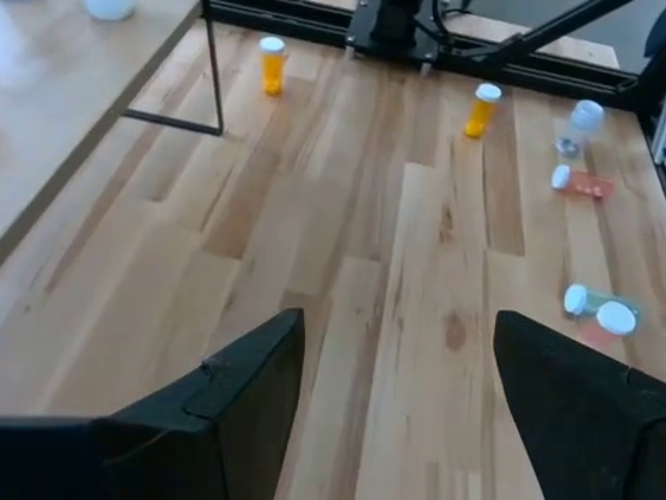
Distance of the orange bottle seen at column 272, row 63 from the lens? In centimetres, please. about 52.4 centimetres
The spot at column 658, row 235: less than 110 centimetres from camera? yes
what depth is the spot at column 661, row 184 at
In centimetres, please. about 51.5 centimetres
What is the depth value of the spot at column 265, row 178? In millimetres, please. about 469 millimetres
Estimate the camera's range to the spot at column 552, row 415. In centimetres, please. about 7.8 centimetres
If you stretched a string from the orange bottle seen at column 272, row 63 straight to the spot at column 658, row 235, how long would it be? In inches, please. about 18.7 inches
